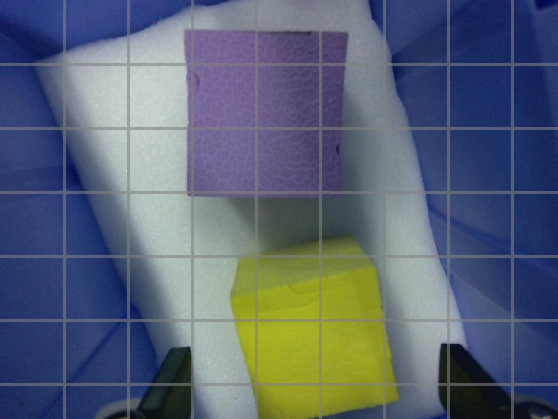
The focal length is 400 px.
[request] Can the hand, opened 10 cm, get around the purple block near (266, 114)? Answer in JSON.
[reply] {"answer": true}
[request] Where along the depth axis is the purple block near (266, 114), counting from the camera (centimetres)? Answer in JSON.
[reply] {"answer_cm": 14.8}
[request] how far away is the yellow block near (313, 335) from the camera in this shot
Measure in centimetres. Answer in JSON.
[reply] {"answer_cm": 16.5}
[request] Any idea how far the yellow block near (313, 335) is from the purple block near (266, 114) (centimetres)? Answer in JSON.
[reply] {"answer_cm": 9.0}
